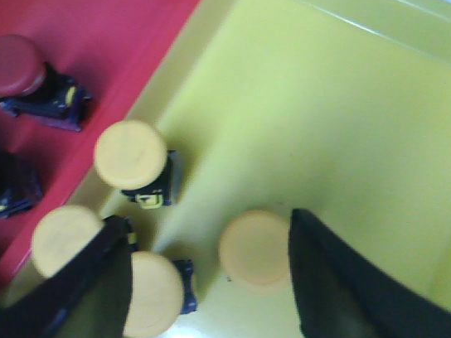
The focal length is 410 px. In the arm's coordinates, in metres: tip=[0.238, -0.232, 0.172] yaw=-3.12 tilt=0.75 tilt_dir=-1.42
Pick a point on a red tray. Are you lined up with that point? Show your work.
Red tray: pixel (104, 7)
Spot straight below the gripper: (236, 266)
Gap right in the image ≈ -0.101 m
Gap up in the image ≈ 0.204 m
Image right, in the arm's axes = (cos(yaw), sin(yaw)) = (cos(-3.12), sin(-3.12)) = (-1.000, -0.022)
Image up, in the arm's axes = (-sin(yaw), cos(yaw)) = (0.022, -1.000)
Move = gap right × image right + gap up × image up = -0.101 × (-1.000, -0.022) + 0.204 × (0.022, -1.000) = (0.105, -0.202) m
Target = tip + move = (0.238, -0.232) + (0.105, -0.202) = (0.343, -0.434) m
Length of the move = √(0.105² + (-0.202)²) = 0.228 m
Lined up (within 0.02 m)? 0.228 ≥ 0.02, so no
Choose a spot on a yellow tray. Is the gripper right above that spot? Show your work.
Yellow tray: pixel (311, 89)
Spot straight below the gripper: (236, 266)
Gap right in the image ≈ 0.055 m
Gap up in the image ≈ 0.124 m
Image right, in the arm's axes = (cos(yaw), sin(yaw)) = (cos(-3.12), sin(-3.12)) = (-1.000, -0.022)
Image up, in the arm's axes = (-sin(yaw), cos(yaw)) = (0.022, -1.000)
Move = gap right × image right + gap up × image up = 0.055 × (-1.000, -0.022) + 0.124 × (0.022, -1.000) = (-0.052, -0.125) m
Target = tip + move = (0.238, -0.232) + (-0.052, -0.125) = (0.186, -0.357) m
Length of the move = √((-0.052)² + (-0.125)²) = 0.135 m
Lined up (within 0.02 m)? 0.135 ≥ 0.02, so no
